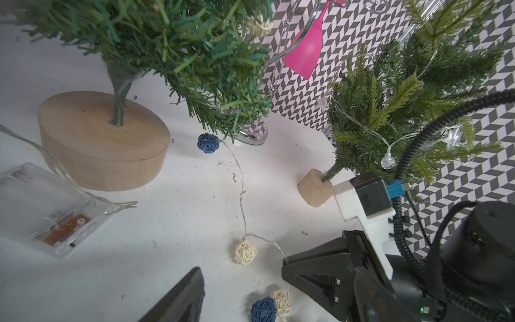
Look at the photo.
<question>Sideways adjustment for the tree near <424, 75>? In cm, please. Digits only. Count right as positive.</question>
<answer>25.5</answer>
<question>Sideways adjustment for the blue ball near <208, 144>? In cm, please. Digits only. Count right as positive.</question>
<answer>-8.5</answer>
<question>From this vantage point, how far off is the tree near <424, 75>? In cm, please. Digits only.</question>
<answer>28.5</answer>
<question>How far to go forward till I'm level with the blue ball near <208, 144>? In cm, please. Digits only.</question>
<answer>19.7</answer>
<question>As viewed from the wrist camera, by how much is the tree near <424, 75> above or below the gripper's line? In cm, please. Digits only. Count up as positive.</question>
<answer>7.7</answer>
